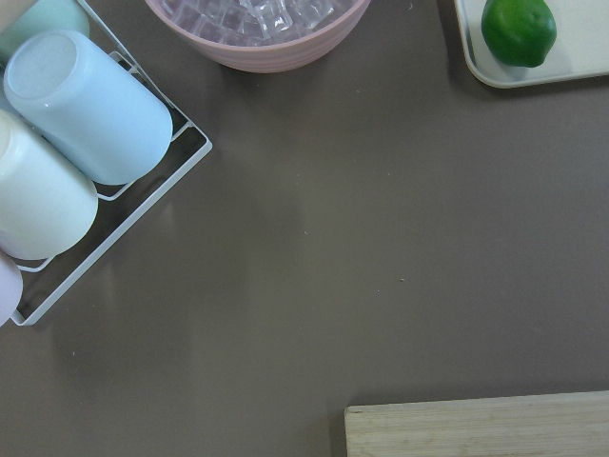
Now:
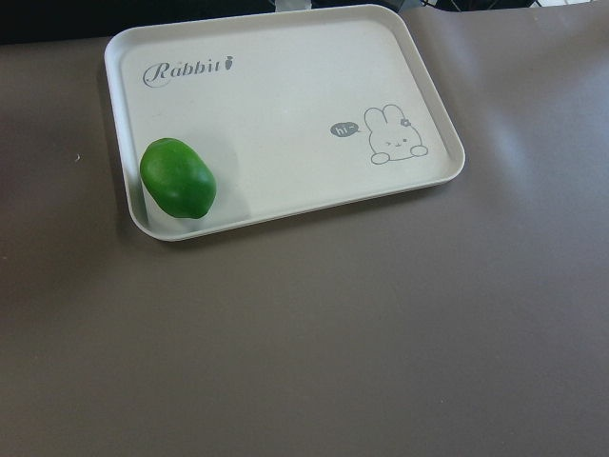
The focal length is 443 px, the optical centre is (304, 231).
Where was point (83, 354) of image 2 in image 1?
[423, 175]
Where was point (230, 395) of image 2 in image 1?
[546, 225]
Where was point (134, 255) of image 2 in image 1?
[463, 98]
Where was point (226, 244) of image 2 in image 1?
[545, 95]
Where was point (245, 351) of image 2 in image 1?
[560, 192]
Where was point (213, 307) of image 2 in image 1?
[532, 150]
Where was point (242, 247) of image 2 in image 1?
[560, 99]
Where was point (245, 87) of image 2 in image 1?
out of view
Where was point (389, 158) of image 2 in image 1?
out of view
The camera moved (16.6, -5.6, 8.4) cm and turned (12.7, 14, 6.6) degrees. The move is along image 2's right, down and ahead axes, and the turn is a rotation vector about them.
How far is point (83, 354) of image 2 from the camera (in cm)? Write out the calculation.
Same point in image 1: (423, 175)
Lens distortion: small
With the camera's turn undone = (423, 175) rotated by (-12.7, -14, -6.6) degrees = (310, 267)
Shift in x = 310 − 83 = 227 px
Pixels from centre = 310 − 304 = 6 px
Depth = (focal length × move right − pixels from centre × move ahead) ÷ shift = (443 × 16.6 − 6 × 8.4) ÷ 227 = (7353.8 − 50.4) ÷ 227 = 7303.4 ÷ 227 = 32.2 cm
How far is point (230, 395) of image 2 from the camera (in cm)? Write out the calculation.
Same point in image 1: (546, 225)
Lens distortion: small
With the camera's turn undone = (546, 225) rotated by (-12.7, -14, -6.6) degrees = (425, 301)
Shift in x = 425 − 230 = 195 px
Pixels from centre = 425 − 304 = 121 px
Depth = (focal length × move right − pixels from centre × move ahead) ÷ shift = (443 × 16.6 − 121 × 8.4) ÷ 195 = (7353.8 − 1016.4) ÷ 195 = 6337.4 ÷ 195 = 32.5 cm
